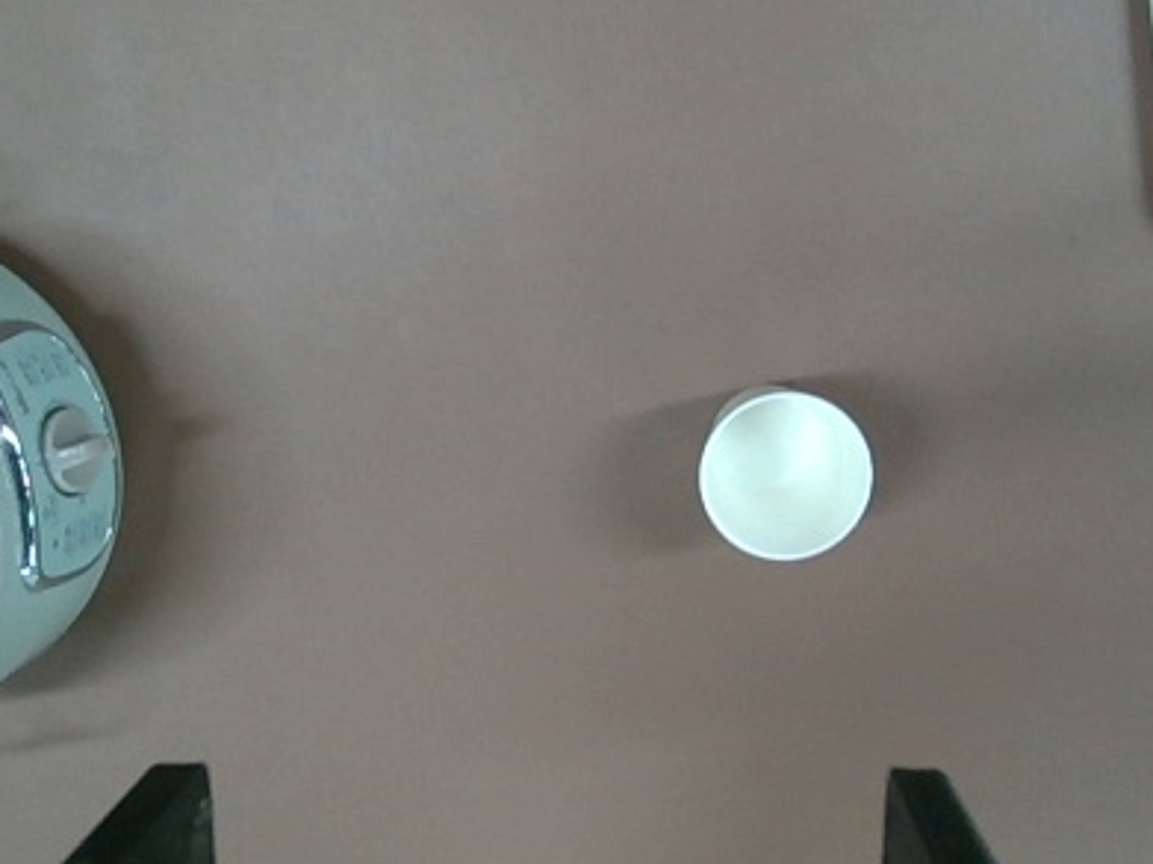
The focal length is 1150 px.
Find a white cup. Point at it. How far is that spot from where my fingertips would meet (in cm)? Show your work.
Where the fingertips would meet: at (548, 831), depth: about 16.4 cm
White cup: at (782, 458), depth: about 55.8 cm
Ahead = object depth - fingertip depth = 55.8 - 16.4 = 39.4 cm
Right of the fingertips: about 9.0 cm
Down from the fingertips: about -3.3 cm
Total distance = sqrt(ahead^2 + right^2 + down^2) = sqrt(39.4^2 + 9.0^2 + (-3.3)^2) = 40.5 cm
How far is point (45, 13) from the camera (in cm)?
56.4
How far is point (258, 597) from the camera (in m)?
0.616
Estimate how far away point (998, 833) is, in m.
0.628
